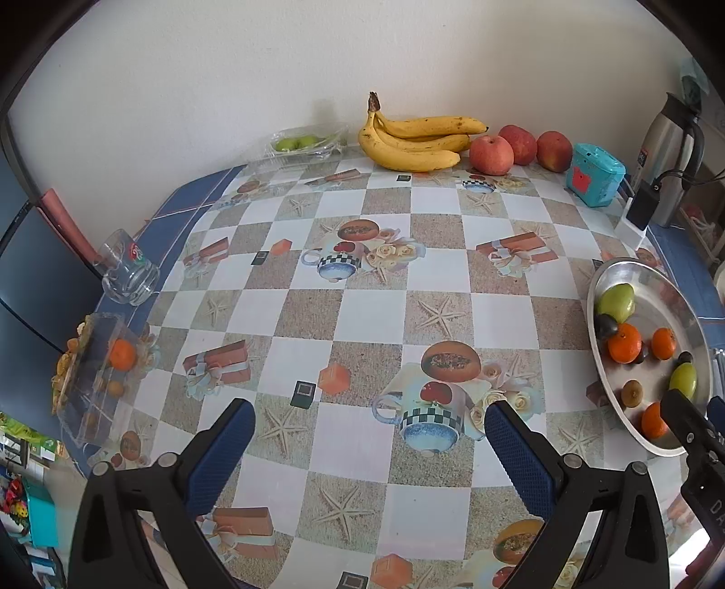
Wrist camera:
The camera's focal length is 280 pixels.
**What's the distance to point [209, 202] from the camera position in millimetres? Format: JSON**
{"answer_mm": 476}

**Estimate the camera's range to point [145, 246]. Give it in millimetres. Format: JSON**
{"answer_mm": 455}

**How far apart, point to point, are point [145, 246] and point [209, 202] in millimetres? Format: JSON**
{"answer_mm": 182}

